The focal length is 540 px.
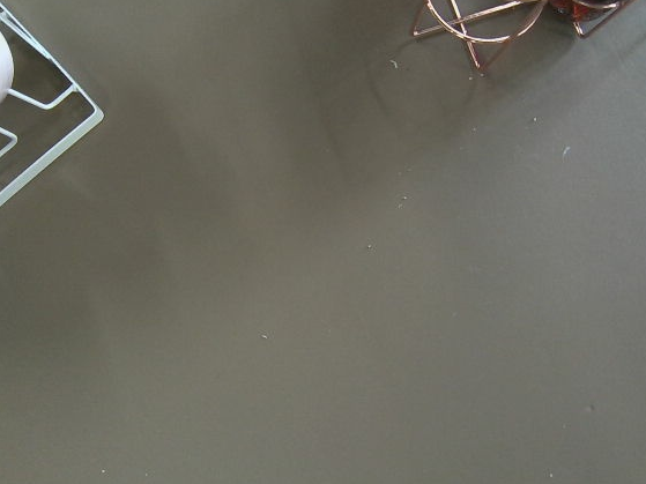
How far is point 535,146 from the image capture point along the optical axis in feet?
1.360

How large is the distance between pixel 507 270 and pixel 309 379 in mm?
171

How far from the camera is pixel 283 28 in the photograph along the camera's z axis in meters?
0.413

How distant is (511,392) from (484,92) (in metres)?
0.230

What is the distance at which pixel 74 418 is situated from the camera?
1.280 ft

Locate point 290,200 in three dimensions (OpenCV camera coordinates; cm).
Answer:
(-2.4, -3.1, 40.5)

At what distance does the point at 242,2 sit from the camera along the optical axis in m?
0.413

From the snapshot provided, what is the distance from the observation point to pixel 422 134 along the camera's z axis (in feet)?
1.351

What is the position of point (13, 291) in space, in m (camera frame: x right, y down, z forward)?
(-0.225, 0.036, 0.394)

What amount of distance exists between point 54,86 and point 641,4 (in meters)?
0.465

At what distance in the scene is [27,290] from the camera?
39.4 cm

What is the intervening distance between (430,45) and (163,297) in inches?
11.04

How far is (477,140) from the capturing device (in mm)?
413

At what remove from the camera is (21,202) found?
1.306 feet

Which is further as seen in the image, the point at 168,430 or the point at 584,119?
the point at 584,119

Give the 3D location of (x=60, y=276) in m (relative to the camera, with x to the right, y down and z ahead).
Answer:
(-0.191, 0.025, 0.396)

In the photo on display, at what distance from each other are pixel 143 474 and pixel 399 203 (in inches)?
10.64

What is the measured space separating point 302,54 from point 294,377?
0.244 metres

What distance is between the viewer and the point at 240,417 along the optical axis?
394 mm
